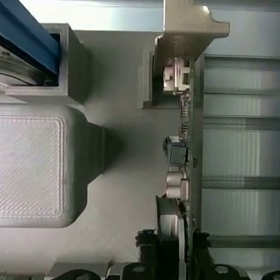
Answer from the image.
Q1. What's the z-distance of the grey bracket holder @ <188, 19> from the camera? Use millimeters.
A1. 109 mm

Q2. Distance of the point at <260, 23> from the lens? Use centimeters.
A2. 21.8 cm

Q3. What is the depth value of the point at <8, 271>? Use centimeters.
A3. 21.7 cm

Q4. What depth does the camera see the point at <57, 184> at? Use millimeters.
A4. 75 mm

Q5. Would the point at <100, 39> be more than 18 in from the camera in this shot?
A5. no

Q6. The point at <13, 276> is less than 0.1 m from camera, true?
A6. no

